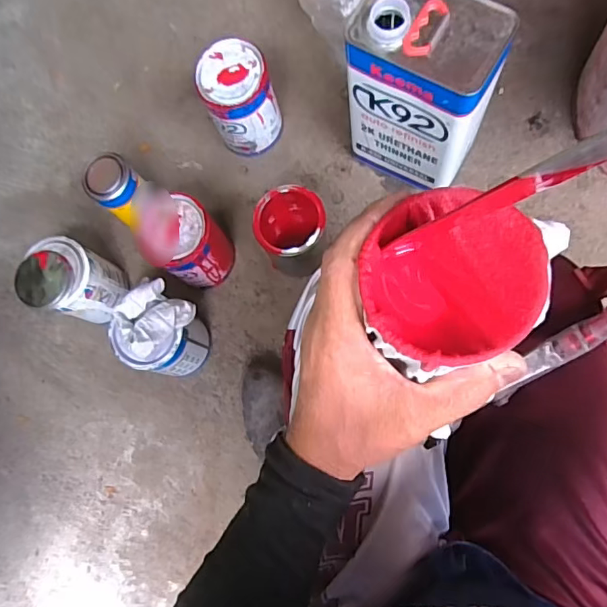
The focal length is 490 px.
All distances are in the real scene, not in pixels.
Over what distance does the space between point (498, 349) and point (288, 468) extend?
0.13 meters

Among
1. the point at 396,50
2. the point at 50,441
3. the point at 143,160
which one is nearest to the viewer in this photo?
the point at 396,50

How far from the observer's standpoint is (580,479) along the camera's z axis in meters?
0.33

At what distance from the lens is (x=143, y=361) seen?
65.1 cm

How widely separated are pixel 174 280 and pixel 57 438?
335 millimetres

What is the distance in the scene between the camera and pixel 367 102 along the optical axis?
67.0cm

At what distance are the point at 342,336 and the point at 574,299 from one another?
9.31 inches

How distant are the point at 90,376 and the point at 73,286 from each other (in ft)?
0.60

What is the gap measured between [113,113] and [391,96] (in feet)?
1.75

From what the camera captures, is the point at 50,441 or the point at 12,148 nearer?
the point at 50,441

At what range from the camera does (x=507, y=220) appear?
0.23 meters

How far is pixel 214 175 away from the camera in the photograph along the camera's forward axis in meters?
0.86

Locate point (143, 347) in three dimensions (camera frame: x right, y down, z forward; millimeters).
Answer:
(-209, 60, 635)

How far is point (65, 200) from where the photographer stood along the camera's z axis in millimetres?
893

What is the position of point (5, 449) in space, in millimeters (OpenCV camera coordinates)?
(-508, 251, 800)

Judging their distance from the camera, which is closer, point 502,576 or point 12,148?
point 502,576

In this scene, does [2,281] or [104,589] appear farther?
[2,281]

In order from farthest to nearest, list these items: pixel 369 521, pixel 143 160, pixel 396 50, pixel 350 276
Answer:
pixel 143 160, pixel 396 50, pixel 369 521, pixel 350 276

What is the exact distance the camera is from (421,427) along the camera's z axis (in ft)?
0.75

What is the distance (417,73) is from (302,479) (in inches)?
19.38

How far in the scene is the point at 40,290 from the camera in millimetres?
690

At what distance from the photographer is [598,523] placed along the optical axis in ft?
1.07

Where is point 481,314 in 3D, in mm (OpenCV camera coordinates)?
(80, 6, 222)
